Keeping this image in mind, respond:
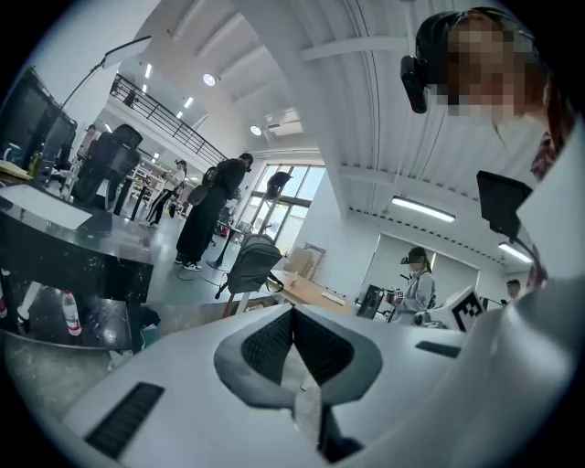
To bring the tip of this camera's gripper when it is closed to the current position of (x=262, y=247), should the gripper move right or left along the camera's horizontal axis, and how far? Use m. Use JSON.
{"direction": "left", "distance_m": 0.184}

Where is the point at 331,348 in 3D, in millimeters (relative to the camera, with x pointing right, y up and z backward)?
(23, -64, -63)

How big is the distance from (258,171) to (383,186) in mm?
5916

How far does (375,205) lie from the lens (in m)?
3.05

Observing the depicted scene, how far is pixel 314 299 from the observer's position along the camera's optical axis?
1.15m

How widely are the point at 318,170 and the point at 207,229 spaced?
4937 mm

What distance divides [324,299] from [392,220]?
133.38 inches

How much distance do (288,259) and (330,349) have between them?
4.14m

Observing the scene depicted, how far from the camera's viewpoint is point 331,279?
365.6 cm

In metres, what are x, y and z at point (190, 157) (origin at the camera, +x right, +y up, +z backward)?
(-4.122, 3.202, -4.453)

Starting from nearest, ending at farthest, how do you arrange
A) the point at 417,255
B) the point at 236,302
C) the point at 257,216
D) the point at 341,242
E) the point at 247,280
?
the point at 247,280
the point at 417,255
the point at 236,302
the point at 341,242
the point at 257,216

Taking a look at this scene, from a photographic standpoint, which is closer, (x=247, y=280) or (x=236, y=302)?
(x=247, y=280)

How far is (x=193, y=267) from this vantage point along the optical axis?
155.4 cm

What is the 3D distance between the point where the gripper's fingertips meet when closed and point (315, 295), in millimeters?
1303

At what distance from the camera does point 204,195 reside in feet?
4.52

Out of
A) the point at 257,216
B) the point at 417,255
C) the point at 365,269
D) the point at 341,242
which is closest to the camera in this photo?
the point at 417,255

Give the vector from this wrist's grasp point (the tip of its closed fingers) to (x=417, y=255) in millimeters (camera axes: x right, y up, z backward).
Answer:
(1184, -134, -922)

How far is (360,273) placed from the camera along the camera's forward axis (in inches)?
133.58

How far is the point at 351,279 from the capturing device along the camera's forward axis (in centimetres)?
344.4

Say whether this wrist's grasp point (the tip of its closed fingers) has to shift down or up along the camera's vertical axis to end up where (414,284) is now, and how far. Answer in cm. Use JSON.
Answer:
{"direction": "down", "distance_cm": 39.3}

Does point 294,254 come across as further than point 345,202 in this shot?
Yes

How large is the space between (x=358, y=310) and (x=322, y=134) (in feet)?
11.54

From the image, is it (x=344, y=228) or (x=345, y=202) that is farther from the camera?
(x=344, y=228)

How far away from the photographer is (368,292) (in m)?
2.77

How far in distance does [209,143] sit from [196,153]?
697mm

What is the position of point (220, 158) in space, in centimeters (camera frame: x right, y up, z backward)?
(-333.9, 365.8, -561.1)

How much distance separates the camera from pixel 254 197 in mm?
6273
